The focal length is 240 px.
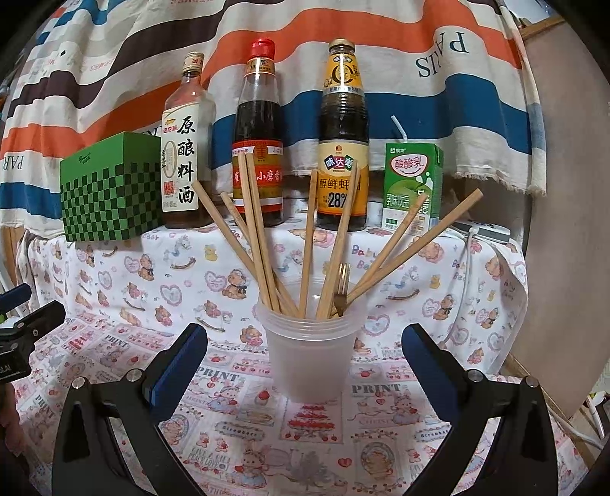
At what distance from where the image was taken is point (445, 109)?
0.688ft

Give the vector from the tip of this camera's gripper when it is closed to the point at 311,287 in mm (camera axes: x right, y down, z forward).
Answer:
(5, -4, 121)

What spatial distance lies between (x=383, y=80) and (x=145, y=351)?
48.2 cm

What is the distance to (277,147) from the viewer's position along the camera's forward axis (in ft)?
0.83

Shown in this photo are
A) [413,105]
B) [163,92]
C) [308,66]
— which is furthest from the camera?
[163,92]

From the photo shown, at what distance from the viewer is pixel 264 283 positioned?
0.652 ft

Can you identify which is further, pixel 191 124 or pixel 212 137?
pixel 212 137

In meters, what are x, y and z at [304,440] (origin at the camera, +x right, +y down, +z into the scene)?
(-0.001, 0.154, 0.154)

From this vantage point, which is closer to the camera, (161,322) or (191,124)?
(191,124)

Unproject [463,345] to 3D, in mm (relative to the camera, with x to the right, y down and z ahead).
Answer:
(218, 122, 252)

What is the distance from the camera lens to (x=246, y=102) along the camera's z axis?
232 mm

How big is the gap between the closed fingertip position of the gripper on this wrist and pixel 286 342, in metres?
0.05

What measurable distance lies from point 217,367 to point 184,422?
0.09 meters

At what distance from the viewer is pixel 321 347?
0.558ft

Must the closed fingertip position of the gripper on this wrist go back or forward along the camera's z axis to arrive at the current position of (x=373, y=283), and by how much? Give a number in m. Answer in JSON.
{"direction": "forward", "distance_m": 0.067}

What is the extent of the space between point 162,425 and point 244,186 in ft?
0.78

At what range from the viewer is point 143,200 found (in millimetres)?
246

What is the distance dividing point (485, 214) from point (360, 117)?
26.7 cm

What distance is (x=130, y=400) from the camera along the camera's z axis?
0.159ft

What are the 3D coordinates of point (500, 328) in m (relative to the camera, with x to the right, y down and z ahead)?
(0.314, 0.115, 0.267)

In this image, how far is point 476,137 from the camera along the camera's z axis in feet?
0.55

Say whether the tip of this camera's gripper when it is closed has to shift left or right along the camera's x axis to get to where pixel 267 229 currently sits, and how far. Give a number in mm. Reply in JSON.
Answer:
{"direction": "left", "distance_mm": 43}

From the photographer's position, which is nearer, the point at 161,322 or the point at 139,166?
the point at 139,166

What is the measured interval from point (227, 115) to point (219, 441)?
0.36m

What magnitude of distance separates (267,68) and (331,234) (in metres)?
0.23

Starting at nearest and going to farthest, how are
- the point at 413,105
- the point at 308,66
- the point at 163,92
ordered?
the point at 308,66
the point at 413,105
the point at 163,92

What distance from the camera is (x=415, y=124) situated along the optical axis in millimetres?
256
